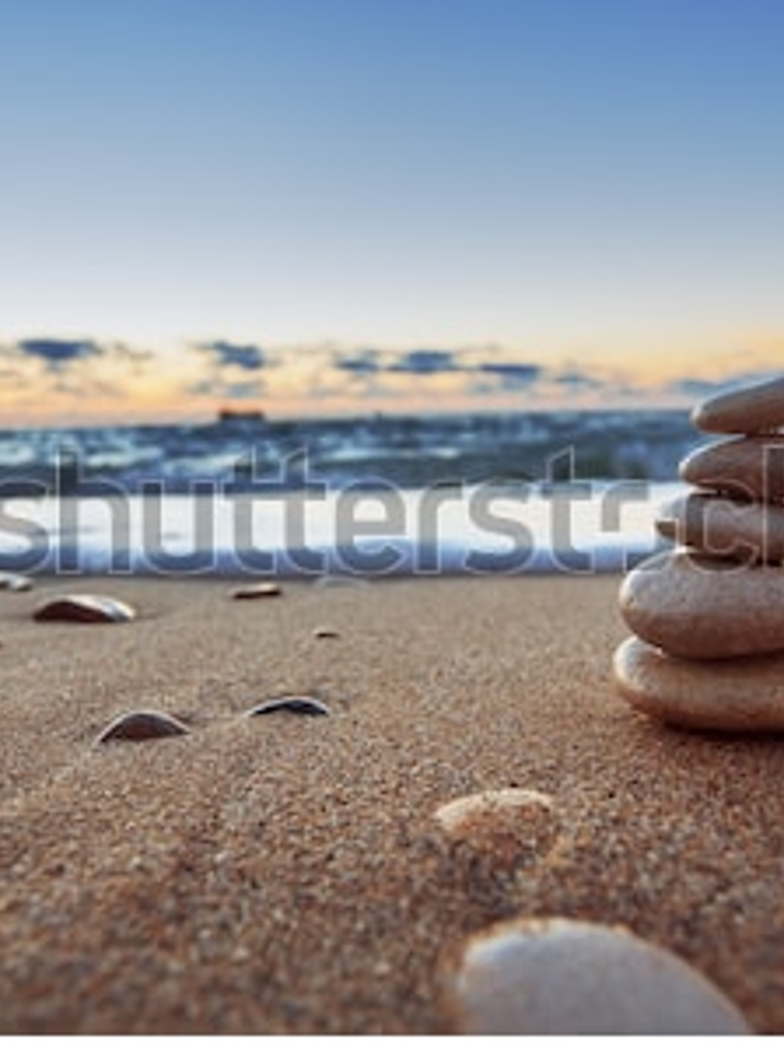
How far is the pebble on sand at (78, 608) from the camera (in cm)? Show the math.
Edge pixels: (31, 613), (136, 612)
Actual size ≈ 7.6 cm
Size in the image = √((136 - 31)² + (613 - 612)²) = 105 px
Focal length ≈ 870 px
Depth = focal length × actual size / size in the image = 870 × 7.6 / 105 = 63.0 cm
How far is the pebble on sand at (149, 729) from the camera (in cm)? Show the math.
Edge pixels: (97, 736), (189, 725)
Actual size ≈ 3.6 cm
Size in the image = √((189 - 97)² + (736 - 725)²) = 93 px
Depth = focal length × actual size / size in the image = 870 × 3.6 / 93 = 33.7 cm
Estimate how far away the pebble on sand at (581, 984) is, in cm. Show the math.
Edge pixels: (451, 1010), (742, 1012)
Actual size ≈ 5.6 cm
Size in the image = √((742 - 451)² + (1012 - 1010)²) = 291 px
Depth = focal length × actual size / size in the image = 870 × 5.6 / 291 = 16.7 cm
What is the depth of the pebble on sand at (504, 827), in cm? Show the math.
Edge pixels: (437, 829), (555, 805)
Actual size ≈ 3.2 cm
Size in the image = √((555 - 437)² + (829 - 805)²) = 120 px
Depth = focal length × actual size / size in the image = 870 × 3.2 / 120 = 23.2 cm
